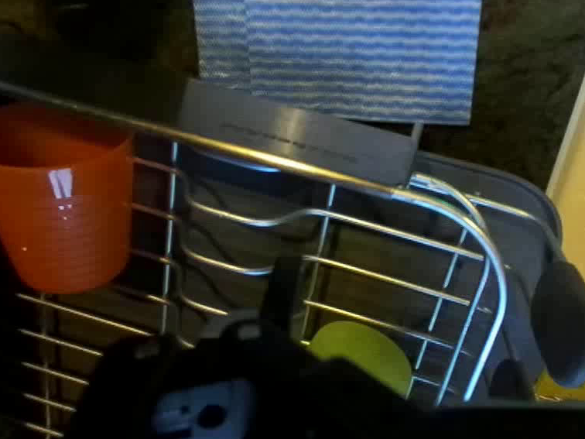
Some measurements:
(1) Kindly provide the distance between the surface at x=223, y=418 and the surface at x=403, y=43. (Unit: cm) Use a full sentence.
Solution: A straight line from the surface at x=223, y=418 to the surface at x=403, y=43 would be 24.0 centimetres long.
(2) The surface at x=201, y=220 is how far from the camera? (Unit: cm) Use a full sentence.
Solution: Looking through the camera, the surface at x=201, y=220 is about 34.1 centimetres away.
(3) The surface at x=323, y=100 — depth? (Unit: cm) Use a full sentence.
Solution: In camera coordinates, the surface at x=323, y=100 has a depth of 32.6 centimetres.
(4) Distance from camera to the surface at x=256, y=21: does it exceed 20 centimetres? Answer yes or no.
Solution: Yes
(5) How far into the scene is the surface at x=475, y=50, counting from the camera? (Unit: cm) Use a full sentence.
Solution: The scene depth at the surface at x=475, y=50 is 29.6 centimetres.
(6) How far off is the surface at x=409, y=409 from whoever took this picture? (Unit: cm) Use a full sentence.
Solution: The image puts the surface at x=409, y=409 at a depth of 8.5 centimetres.
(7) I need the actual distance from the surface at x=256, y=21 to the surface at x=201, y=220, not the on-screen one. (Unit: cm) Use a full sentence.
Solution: The Euclidean distance from the surface at x=256, y=21 to the surface at x=201, y=220 measures 11.8 centimetres.
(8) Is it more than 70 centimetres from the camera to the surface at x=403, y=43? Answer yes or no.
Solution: No
